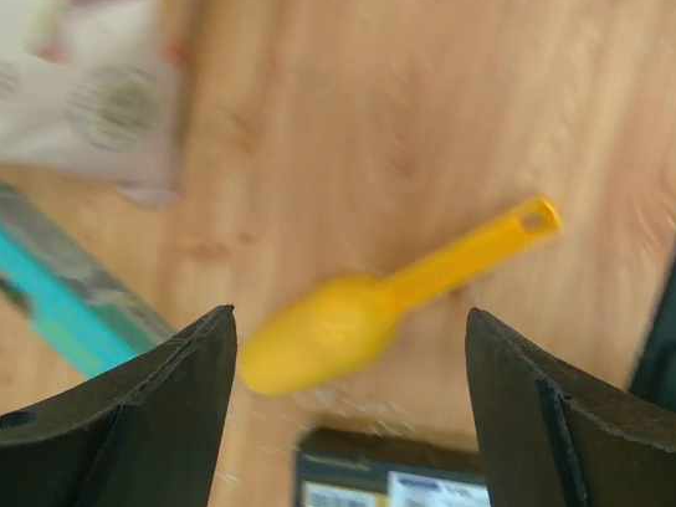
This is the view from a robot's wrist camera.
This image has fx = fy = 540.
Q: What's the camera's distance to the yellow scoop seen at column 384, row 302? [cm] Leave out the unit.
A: 31.8
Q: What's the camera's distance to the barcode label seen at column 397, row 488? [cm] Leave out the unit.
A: 32.0
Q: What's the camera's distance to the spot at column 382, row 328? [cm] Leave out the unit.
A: 32.0
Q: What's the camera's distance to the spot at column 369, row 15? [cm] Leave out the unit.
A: 32.9
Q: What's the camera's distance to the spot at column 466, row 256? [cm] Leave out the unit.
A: 30.8
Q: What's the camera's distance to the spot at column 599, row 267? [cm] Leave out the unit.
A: 31.5
